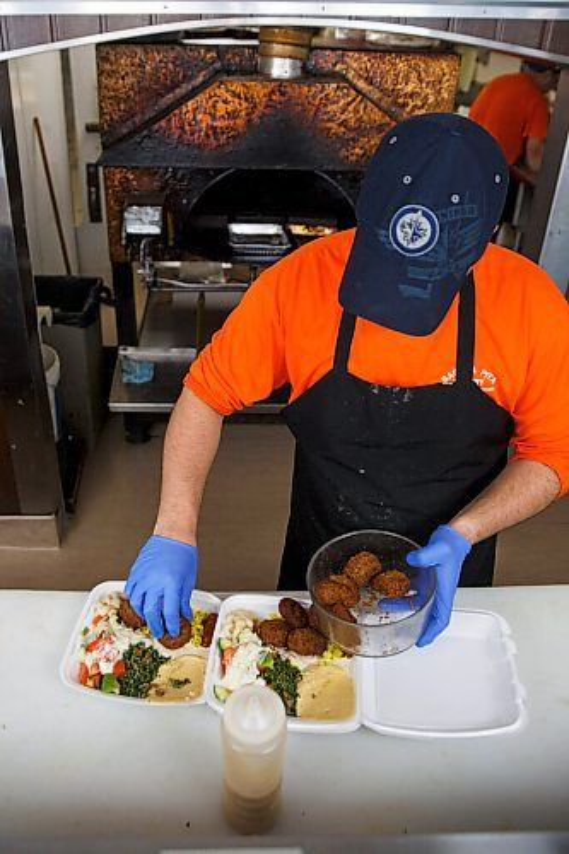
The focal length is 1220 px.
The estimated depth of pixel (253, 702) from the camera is 4.6 ft.
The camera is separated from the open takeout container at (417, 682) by 5.5 ft.
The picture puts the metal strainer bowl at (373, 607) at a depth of 5.3 ft.
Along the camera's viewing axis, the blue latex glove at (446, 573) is 5.4 ft out.
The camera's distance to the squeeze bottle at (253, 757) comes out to 4.6 ft.
